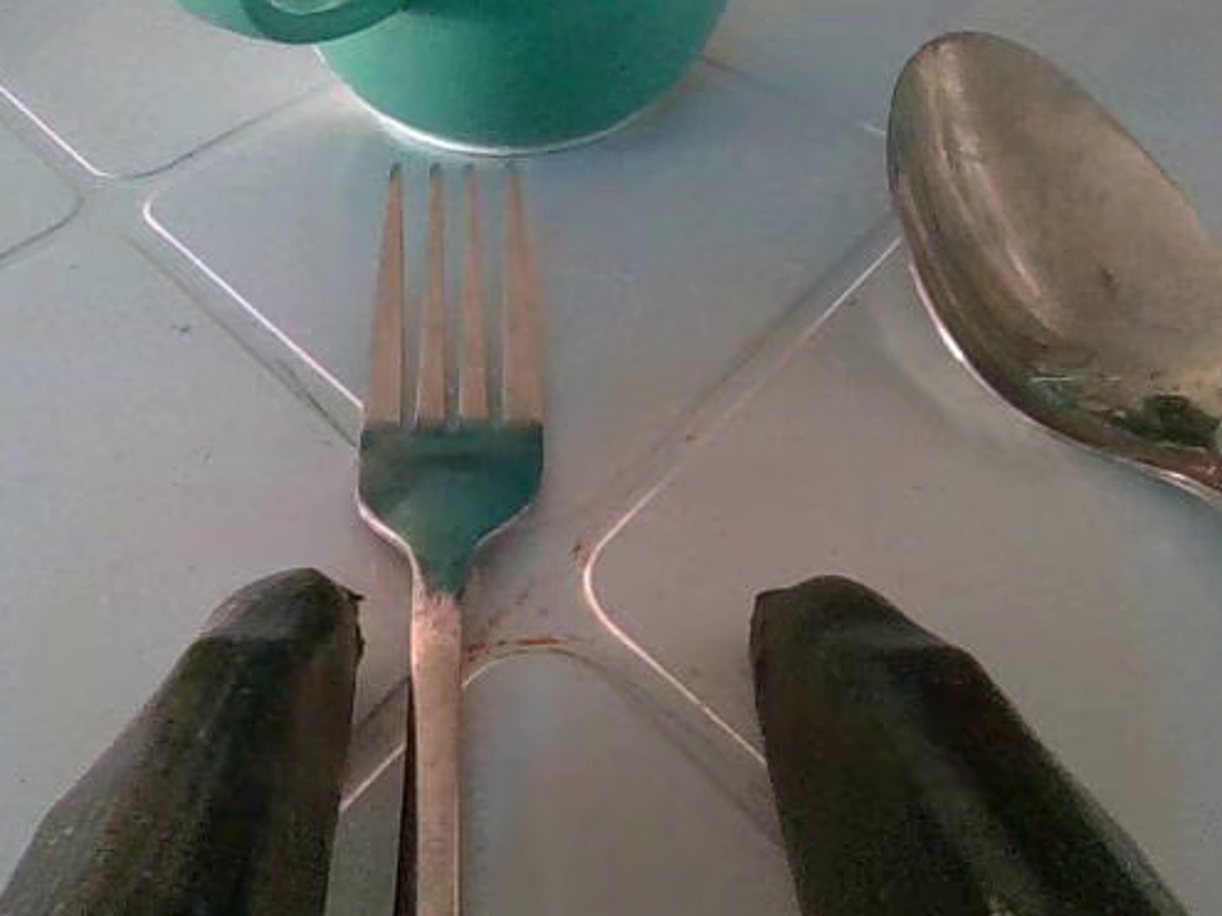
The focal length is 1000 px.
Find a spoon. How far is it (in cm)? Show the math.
Pixel: (1045, 248)
Endpoints: (1000, 394), (1191, 203)
Size in the image = sqrt((1191 - 1000)^2 + (394 - 203)^2) = 270 px
Real size ≈ 3.3 cm
Distance = focal length * real size / size in the image = 1000 * 3.3 / 270 = 12.2 cm
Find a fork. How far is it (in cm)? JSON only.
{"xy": [443, 467], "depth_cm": 12.2}
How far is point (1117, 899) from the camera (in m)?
0.060
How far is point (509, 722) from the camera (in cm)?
10.3
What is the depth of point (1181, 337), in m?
0.115
